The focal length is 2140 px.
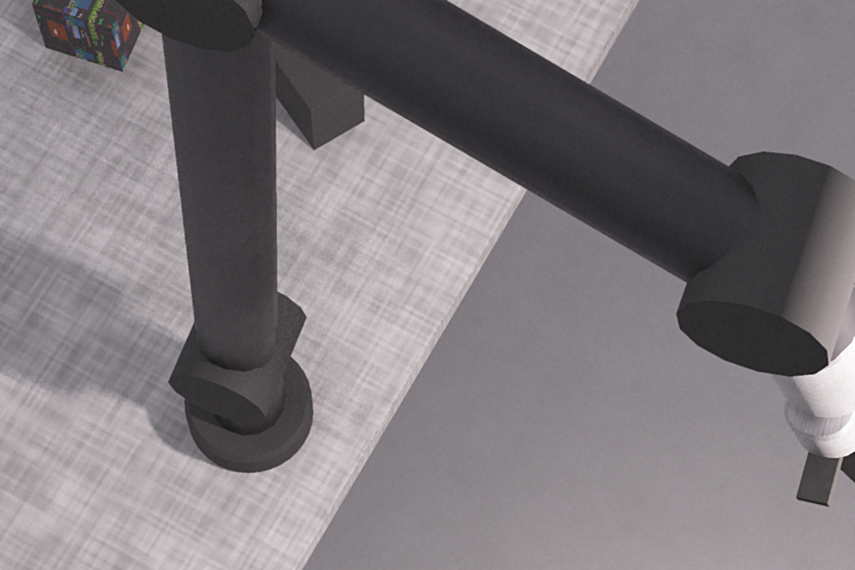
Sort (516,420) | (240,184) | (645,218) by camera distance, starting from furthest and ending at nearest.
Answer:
(516,420) > (240,184) > (645,218)

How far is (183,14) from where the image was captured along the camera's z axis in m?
1.006

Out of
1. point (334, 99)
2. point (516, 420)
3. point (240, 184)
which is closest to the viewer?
point (240, 184)

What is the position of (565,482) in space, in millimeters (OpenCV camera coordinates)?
(155, 222, 2409)

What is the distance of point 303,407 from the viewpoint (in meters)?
1.667

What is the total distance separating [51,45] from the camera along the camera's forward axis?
1.815m

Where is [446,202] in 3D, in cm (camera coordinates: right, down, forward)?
(1.6, -6.8, 177.3)

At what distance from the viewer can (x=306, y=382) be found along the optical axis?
167.7 cm

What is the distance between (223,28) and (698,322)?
26.6cm

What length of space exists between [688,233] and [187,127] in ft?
0.986

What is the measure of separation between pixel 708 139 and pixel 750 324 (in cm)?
158.7

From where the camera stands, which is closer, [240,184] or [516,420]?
[240,184]

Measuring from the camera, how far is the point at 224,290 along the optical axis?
1373 mm

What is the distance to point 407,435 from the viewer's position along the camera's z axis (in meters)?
2.428

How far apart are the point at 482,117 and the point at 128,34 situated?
854 millimetres

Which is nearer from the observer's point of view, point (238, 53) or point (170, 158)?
point (238, 53)

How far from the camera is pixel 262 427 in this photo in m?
1.649

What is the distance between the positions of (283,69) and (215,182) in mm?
535

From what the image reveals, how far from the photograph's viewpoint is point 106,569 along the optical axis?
1653mm

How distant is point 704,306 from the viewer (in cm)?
100.9

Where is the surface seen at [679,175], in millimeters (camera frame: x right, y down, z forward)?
(118, -51, 1007)

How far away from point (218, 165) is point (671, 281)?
54.04 inches

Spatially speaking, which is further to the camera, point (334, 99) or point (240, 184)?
point (334, 99)
